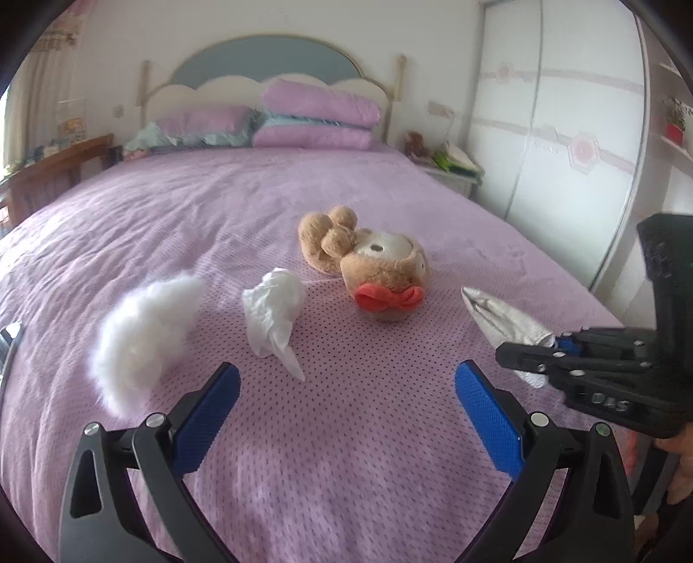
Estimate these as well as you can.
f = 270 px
Query: Estimate the distance between the camera and pixel column 433, row 92.
[1] 141.1 cm
[2] 82.7 cm
Result: [1]
Query: How far does pixel column 348, row 312 sit from pixel column 472, row 222?
[1] 39.3 cm
[2] 78.0 cm
Result: [1]
Query: What is the distance between pixel column 419, row 169 and pixel column 232, row 288, measured point to point?
[1] 99.2 cm
[2] 66.3 cm
Result: [1]
Query: For this photo, is pixel column 232, row 288 or pixel column 390, row 122 closer to the camera?
[1] pixel column 390, row 122
[2] pixel column 232, row 288
Result: [2]
Query: Tell me if pixel column 419, row 169 is beyond 200 cm from the camera.
[1] No
[2] Yes
Result: [1]
Query: distance pixel column 390, row 122 and pixel column 433, row 92
[1] 25.7 cm
[2] 42.1 cm
[3] 69.1 cm
Result: [2]
Query: the depth at pixel column 472, row 222?
[1] 10.0 cm
[2] 22.0 cm
[3] 48.3 cm
Result: [3]
Query: i need the depth for pixel column 353, row 302
[1] 22.9 cm
[2] 35.4 cm
Result: [1]
